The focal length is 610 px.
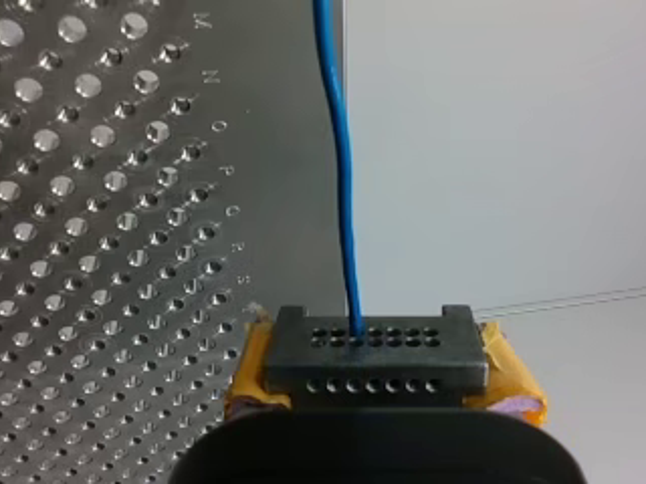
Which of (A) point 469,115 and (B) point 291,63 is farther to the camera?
(A) point 469,115

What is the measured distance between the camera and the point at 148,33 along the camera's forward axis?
0.713 ft

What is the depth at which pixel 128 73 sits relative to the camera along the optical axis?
0.737 ft

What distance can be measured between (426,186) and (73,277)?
0.87 metres

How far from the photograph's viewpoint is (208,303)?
297 millimetres

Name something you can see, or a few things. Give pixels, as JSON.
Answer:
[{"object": "blue cable", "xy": [340, 182]}]

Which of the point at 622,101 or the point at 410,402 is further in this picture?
the point at 622,101

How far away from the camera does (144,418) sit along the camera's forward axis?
34.0 centimetres

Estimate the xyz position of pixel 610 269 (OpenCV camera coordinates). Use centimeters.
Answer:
(62.1, 5.9, 127.8)

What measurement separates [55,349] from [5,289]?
1.74 inches

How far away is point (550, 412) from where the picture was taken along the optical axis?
1081 mm

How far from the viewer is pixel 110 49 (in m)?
0.22

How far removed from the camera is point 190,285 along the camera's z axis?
290 millimetres

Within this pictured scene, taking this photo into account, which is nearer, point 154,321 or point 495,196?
point 154,321

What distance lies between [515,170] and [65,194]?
37.79 inches

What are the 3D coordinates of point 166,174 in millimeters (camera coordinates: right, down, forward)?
(-63, -27, 253)

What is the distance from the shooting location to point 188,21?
0.711 feet

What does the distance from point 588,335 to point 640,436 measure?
0.25 m
